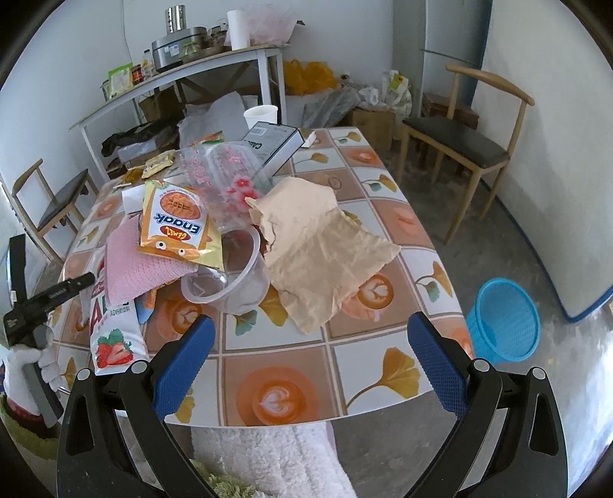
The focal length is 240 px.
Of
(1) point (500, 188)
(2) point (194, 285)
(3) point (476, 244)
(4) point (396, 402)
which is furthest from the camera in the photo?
(1) point (500, 188)

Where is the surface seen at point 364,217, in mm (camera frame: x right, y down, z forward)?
(72, -47, 310)

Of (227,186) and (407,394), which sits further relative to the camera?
(227,186)

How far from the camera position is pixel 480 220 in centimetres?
97.8

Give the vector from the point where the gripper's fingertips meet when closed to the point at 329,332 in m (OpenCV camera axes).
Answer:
(0.015, 0.037, 0.079)

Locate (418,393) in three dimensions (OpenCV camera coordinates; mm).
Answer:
(91, 122, 161)

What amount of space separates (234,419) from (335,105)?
1.452 metres

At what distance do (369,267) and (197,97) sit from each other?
2161mm

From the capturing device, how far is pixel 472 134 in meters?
0.734

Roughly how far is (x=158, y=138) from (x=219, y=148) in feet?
3.974

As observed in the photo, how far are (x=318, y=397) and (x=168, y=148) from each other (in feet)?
4.839

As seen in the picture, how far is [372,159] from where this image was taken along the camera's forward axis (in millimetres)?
431

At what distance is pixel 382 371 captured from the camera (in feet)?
0.588

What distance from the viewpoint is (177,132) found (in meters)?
1.139

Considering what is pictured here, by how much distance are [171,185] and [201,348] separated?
0.604 feet

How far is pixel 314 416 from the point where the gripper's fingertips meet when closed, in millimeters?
101

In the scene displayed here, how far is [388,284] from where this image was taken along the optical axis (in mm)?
238

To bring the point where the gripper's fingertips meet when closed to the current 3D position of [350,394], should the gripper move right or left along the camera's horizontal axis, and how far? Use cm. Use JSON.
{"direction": "right", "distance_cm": 3.1}

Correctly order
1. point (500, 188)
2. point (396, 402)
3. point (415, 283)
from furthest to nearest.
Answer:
point (500, 188) > point (415, 283) > point (396, 402)

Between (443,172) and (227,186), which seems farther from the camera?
(443,172)

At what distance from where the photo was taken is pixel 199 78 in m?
1.395

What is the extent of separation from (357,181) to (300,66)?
157.4 centimetres

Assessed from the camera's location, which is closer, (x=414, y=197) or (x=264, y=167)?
(x=264, y=167)

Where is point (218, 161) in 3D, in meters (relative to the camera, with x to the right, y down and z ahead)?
(-0.104, -0.101, 0.234)

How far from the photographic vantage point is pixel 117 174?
1.355m

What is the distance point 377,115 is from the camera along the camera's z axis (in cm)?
125.7

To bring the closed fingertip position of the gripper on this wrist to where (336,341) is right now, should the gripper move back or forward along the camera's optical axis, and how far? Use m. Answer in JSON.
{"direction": "forward", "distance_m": 0.073}
